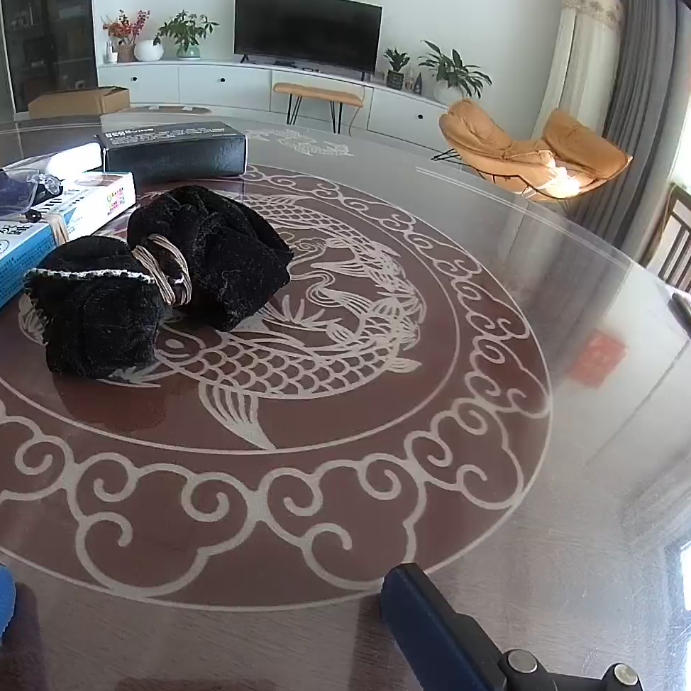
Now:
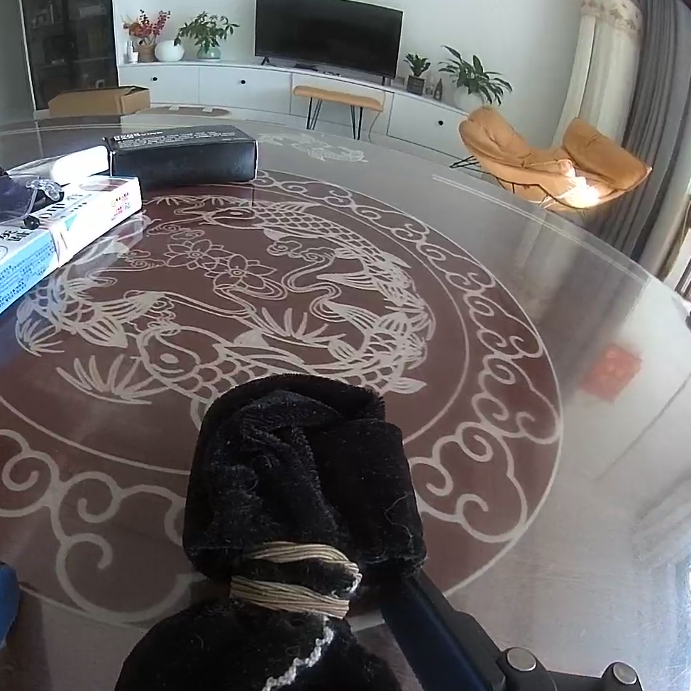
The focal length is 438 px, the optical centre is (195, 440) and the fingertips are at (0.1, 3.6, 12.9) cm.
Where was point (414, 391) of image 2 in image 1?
[410, 370]
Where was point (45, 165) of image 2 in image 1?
[40, 162]
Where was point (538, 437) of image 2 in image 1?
[529, 412]
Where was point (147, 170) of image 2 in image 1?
[140, 166]
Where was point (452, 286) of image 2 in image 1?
[441, 273]
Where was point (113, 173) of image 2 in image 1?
[107, 169]
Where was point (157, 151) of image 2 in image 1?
[151, 147]
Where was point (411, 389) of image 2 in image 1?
[407, 369]
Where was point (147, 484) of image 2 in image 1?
[162, 462]
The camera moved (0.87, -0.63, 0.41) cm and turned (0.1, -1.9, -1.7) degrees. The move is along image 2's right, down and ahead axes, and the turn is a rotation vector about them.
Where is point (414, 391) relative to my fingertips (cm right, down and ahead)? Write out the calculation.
Same point in image 1: (410, 370)
Lens distortion: too large to triangulate
Estimated depth: about 15.7 cm
Right of the camera: about 8.7 cm
Down from the camera: about -2.0 cm
From the fingertips = (right, down, depth) - fingertips = (8.7, -2.0, 15.7) - (0.1, 3.6, 12.9) = (8.6, -5.6, 2.8) cm
Between the fingers? no
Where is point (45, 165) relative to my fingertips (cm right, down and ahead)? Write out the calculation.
Same point in image 1: (40, 162)
Lens distortion: large, but it has little effect on this depth
Without the rotation = (40, 162) rotated by (-0.1, 1.9, 1.7) degrees = (64, 162)
Shift in x = 64 - 45 = 19 px
Pixels from centre = 64 - 195 = -131 px
Depth = (focal length * move right - pixels from centre * move ahead) / shift = (438 * 0.87 - (-131) * 0.41) / 19 = (381.06 - (-53.71)) / 19 = 434.77 / 19 = 22.9 cm
Right of the camera: about -9.6 cm
Down from the camera: about -17.7 cm
From the fingertips = (right, down, depth) - fingertips = (-9.6, -17.7, 22.9) - (0.1, 3.6, 12.9) = (-9.7, -21.3, 10.0) cm
Between the fingers? no
